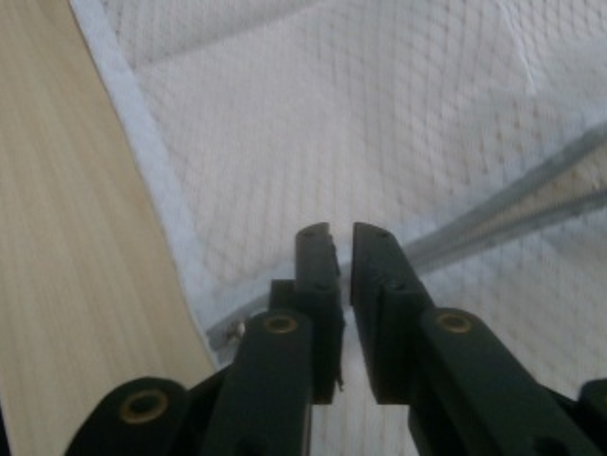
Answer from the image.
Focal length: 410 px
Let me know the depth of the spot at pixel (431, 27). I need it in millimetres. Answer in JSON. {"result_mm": 164}
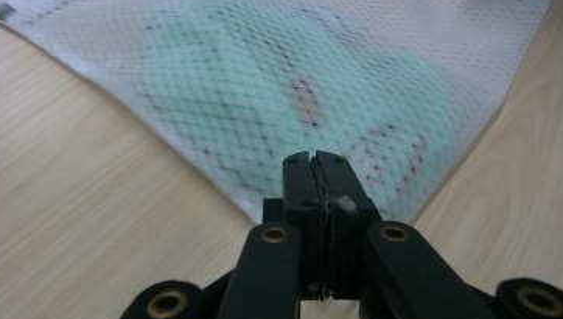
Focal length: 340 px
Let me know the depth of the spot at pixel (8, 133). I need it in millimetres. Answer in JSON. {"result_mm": 191}
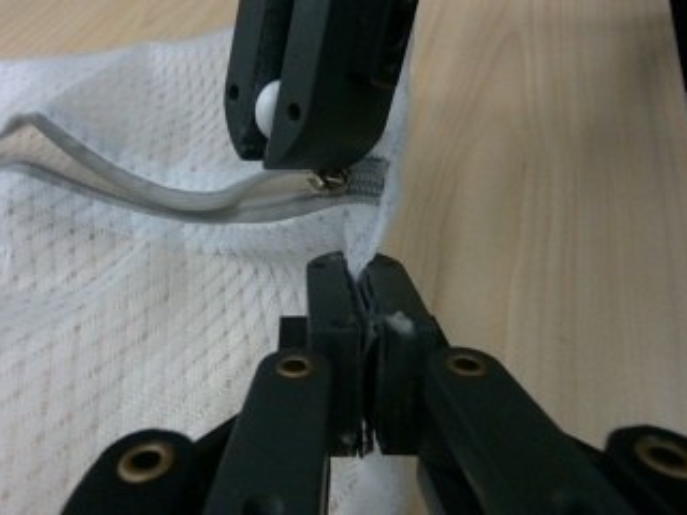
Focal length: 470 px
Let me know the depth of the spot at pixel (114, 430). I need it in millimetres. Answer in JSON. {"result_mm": 96}
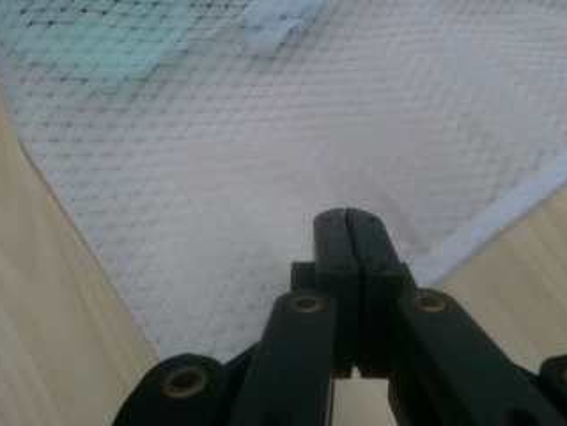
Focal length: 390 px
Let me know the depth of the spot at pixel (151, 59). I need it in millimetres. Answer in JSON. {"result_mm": 177}
